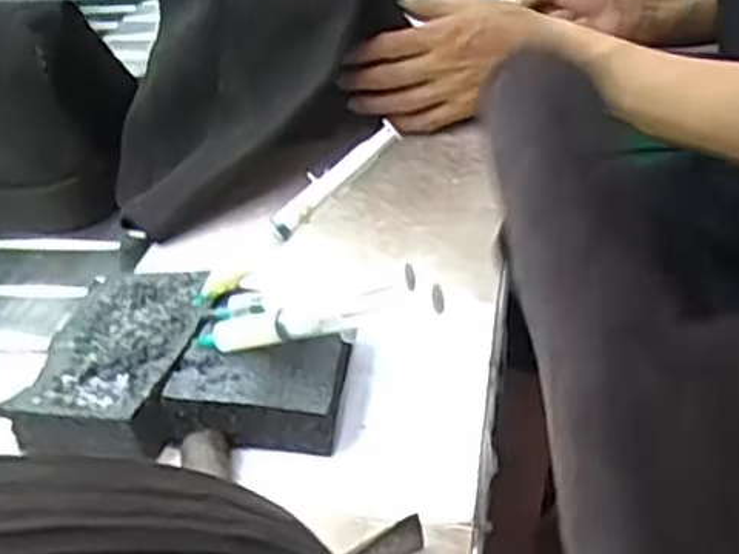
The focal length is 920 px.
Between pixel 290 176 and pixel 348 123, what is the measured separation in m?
0.065

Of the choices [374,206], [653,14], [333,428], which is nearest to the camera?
[333,428]

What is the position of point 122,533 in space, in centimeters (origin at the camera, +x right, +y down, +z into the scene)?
(-3.4, 3.5, 13.0)

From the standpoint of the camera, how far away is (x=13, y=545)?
11.7cm

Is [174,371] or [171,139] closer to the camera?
[174,371]

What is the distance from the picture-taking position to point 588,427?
0.561 feet

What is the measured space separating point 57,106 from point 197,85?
0.426 feet

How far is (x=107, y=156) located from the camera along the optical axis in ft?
2.675

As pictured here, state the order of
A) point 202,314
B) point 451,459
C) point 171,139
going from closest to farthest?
point 202,314 < point 451,459 < point 171,139

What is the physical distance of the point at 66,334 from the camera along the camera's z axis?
53.9 cm

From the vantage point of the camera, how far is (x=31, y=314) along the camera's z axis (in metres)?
0.738

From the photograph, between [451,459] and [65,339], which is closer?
[65,339]

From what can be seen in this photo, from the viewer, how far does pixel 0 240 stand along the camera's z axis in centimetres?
81.1

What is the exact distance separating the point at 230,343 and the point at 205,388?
0.101 ft

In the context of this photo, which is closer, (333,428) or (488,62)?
(333,428)

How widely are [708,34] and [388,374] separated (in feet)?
1.958

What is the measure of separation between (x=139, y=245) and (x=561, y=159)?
1.240 feet

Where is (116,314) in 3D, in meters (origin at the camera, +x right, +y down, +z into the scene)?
(-0.147, 0.022, 0.554)

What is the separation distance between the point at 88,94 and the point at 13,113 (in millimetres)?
61

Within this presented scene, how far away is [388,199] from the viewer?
0.686 meters

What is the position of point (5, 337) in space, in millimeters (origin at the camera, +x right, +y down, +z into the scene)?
(-269, 45, 710)

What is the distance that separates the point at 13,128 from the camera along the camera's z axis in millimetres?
778

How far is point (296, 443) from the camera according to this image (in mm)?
483
